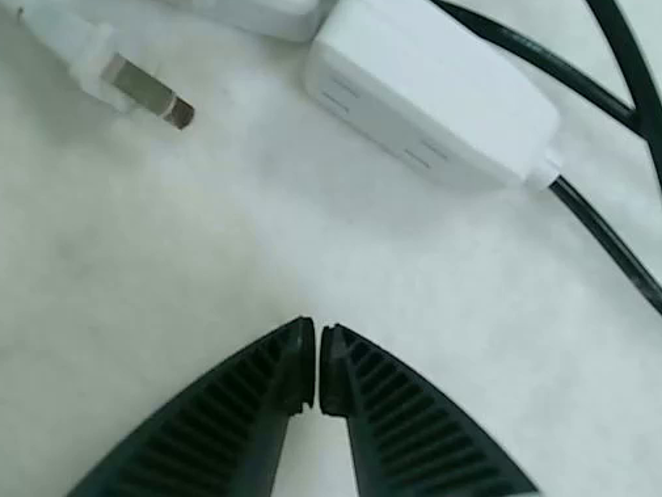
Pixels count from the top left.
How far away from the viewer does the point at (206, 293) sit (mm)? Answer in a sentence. It's roughly 131 millimetres from the lens.
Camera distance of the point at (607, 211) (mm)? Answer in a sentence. It's about 135 millimetres away.
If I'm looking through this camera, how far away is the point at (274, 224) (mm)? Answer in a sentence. It's roughly 133 millimetres from the lens.
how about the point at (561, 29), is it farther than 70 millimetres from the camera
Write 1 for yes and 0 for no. 1
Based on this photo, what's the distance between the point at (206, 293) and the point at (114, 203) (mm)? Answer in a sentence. It's about 28 millimetres.
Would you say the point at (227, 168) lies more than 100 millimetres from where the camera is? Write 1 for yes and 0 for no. 1
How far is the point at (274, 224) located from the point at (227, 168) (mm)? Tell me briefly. Roughly 17 millimetres.
